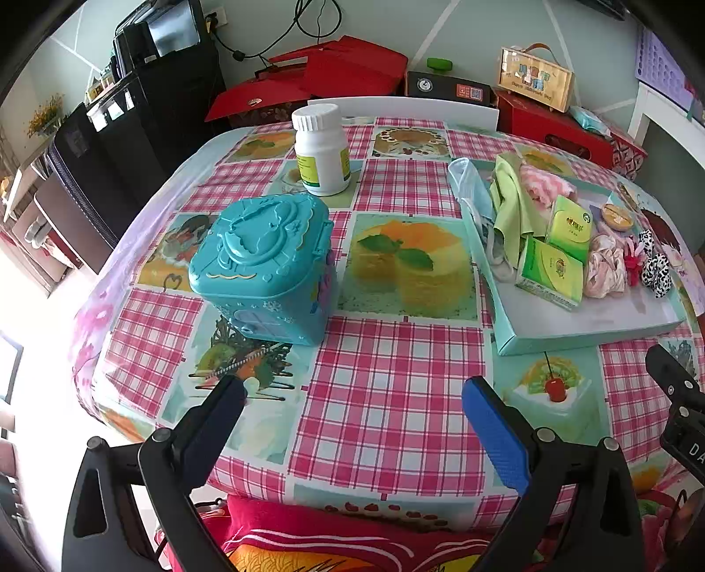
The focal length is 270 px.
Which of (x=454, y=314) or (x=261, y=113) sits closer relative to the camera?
(x=454, y=314)

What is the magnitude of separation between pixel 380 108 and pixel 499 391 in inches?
21.05

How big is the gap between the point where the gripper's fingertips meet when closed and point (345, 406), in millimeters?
49

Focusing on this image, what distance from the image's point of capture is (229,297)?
5.27 inches

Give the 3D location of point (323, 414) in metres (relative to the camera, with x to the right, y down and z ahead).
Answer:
(-0.018, 0.072, 0.165)

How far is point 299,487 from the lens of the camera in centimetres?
13.7

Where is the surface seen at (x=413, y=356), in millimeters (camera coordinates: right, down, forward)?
(43, 37, 184)

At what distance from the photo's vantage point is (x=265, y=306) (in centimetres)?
13.8

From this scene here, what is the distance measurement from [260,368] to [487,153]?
1.367ft

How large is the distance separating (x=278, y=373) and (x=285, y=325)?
0.149 feet

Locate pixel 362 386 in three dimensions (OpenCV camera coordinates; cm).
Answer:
(0.7, 5.6, 17.5)

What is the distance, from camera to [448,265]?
22.1cm

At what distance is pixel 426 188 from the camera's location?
285 millimetres

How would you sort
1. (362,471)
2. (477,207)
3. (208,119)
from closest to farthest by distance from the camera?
1. (362,471)
2. (477,207)
3. (208,119)

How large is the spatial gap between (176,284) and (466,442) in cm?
29.3

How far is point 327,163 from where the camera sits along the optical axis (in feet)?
0.833

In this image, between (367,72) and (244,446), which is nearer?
(244,446)

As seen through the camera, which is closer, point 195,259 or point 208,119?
point 195,259

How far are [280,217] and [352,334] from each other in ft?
0.326

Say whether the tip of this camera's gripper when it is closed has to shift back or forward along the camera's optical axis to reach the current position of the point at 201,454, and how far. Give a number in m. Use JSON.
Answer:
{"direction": "back", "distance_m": 0.066}

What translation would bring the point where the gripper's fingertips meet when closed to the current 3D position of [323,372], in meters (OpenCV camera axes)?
(-0.019, 0.014, 0.053)

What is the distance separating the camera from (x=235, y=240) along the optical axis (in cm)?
13.7

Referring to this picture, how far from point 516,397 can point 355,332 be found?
128mm

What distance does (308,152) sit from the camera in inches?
9.57

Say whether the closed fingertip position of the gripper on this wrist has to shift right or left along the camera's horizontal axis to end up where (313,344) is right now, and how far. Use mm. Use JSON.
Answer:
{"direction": "left", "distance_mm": 27}

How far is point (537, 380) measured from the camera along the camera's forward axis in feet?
0.518

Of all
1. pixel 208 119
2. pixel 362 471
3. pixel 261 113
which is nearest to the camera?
pixel 362 471
